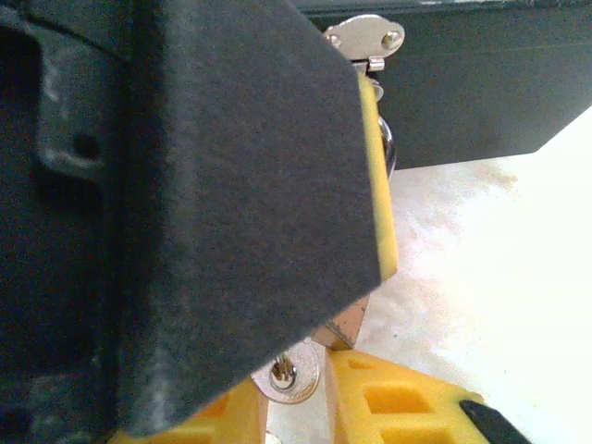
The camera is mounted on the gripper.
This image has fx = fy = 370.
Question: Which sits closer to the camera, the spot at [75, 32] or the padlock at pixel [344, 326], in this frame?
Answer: The spot at [75, 32].

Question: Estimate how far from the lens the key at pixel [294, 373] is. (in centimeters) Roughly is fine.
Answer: 8 centimetres.

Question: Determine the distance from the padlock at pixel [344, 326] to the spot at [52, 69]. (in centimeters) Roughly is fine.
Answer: 7 centimetres.

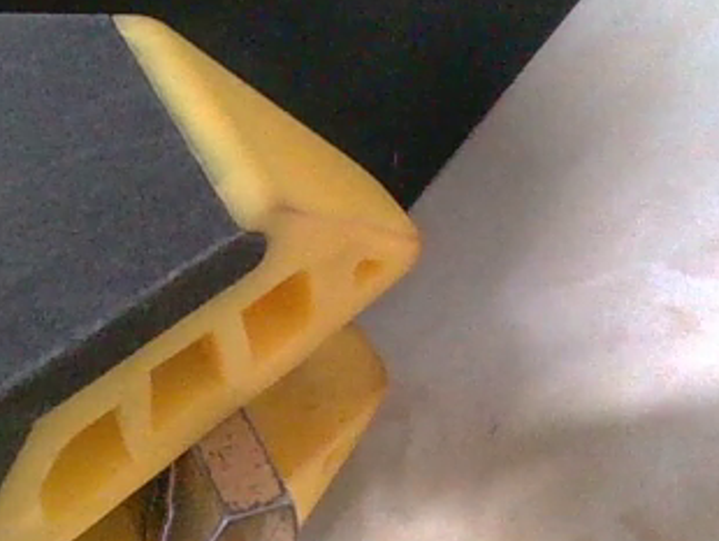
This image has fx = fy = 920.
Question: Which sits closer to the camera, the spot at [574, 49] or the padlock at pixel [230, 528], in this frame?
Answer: The padlock at pixel [230, 528].

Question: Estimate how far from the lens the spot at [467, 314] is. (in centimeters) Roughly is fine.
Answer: 14 centimetres.

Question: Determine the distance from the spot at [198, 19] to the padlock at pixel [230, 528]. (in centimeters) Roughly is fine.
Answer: 8 centimetres.

